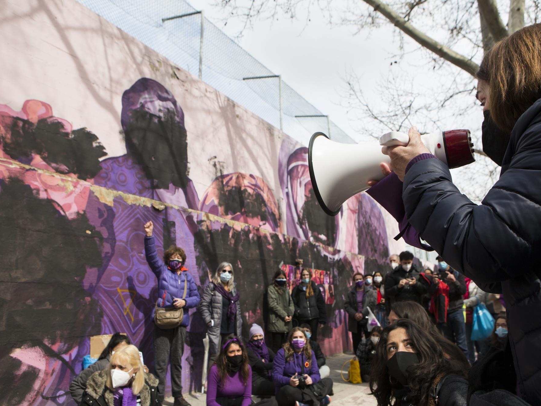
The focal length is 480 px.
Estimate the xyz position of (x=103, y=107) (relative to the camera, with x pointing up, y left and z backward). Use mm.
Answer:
(1187, 2072, -5984)

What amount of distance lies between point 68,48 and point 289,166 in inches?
221

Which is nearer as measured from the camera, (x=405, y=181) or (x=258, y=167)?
(x=405, y=181)

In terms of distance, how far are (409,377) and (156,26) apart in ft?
21.5

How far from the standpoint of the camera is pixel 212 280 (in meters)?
7.11

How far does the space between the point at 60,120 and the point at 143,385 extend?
3068 mm

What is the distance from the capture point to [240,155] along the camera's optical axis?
8.67 metres

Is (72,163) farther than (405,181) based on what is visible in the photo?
Yes

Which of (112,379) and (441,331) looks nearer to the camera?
(112,379)

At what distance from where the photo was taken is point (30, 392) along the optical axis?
4572 mm

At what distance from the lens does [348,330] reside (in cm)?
1161

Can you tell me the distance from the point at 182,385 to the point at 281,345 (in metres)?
2.02

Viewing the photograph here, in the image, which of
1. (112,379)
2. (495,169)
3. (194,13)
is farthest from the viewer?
(495,169)

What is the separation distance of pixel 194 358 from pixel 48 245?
104 inches

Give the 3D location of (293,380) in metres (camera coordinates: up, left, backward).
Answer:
(-2.08, -0.26, -5.63)

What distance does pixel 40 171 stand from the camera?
16.5 feet

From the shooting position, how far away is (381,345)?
110 inches

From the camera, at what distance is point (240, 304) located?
772cm

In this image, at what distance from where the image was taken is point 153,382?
4.28 meters

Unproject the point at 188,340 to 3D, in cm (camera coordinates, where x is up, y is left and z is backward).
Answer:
(-187, 112, -658)

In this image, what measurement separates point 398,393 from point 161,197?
4.76 meters

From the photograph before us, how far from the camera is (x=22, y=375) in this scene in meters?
4.53

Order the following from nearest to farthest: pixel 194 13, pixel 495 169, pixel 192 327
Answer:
pixel 192 327 < pixel 194 13 < pixel 495 169
